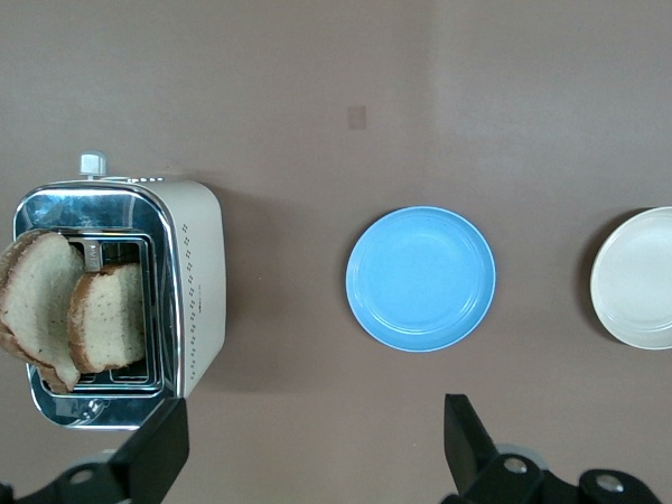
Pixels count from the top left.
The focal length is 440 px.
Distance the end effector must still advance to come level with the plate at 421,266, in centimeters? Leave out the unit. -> 42.4
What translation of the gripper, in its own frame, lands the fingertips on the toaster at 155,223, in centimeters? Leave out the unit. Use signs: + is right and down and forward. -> -16.7, -5.7, 24.1
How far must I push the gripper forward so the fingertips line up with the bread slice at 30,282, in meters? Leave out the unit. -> 0.196
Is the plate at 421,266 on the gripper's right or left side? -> right
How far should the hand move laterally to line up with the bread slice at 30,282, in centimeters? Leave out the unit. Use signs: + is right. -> -25.4
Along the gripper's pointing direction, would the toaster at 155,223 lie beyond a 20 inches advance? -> No.
